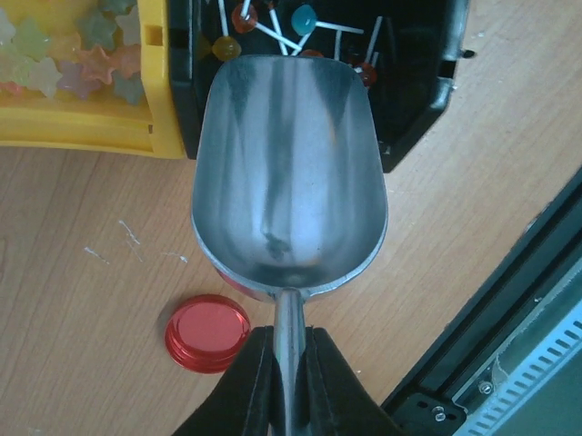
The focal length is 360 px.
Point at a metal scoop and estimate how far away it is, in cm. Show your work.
Location: (289, 204)
Edge pixels: (200, 245), (380, 245)
Size in the image = 380 - 200 = 180 px
Actual size ≈ 5.1 cm
Depth = focal length × actual size / size in the image = 360 × 5.1 / 180 = 10.2 cm
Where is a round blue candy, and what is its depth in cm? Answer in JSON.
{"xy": [304, 18], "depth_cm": 19.7}
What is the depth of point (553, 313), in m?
0.30
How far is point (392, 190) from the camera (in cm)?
24.9
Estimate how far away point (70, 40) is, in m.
0.19
